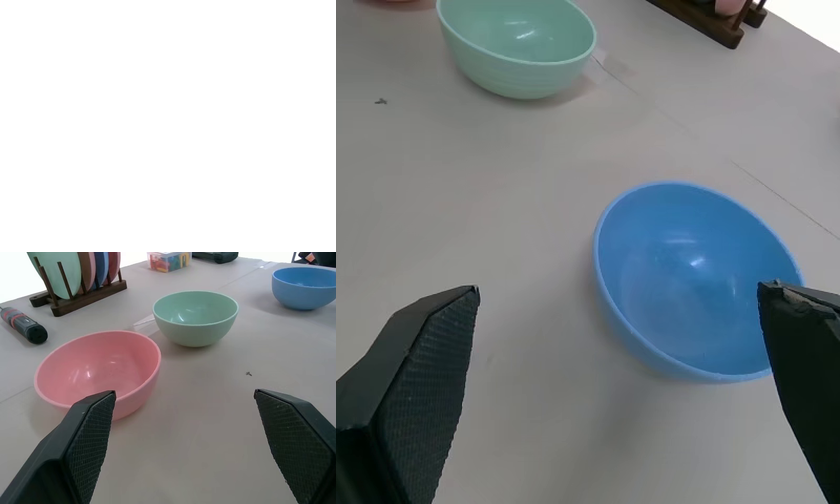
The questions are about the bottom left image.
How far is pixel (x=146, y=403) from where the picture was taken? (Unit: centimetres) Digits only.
24.3

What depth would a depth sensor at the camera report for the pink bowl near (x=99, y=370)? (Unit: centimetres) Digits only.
28.1

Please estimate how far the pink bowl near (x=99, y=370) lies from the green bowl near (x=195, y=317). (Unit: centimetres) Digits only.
19.9

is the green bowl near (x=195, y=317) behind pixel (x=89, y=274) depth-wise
no

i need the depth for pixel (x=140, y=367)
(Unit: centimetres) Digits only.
27.2

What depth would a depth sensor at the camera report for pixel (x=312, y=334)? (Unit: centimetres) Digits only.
33.5

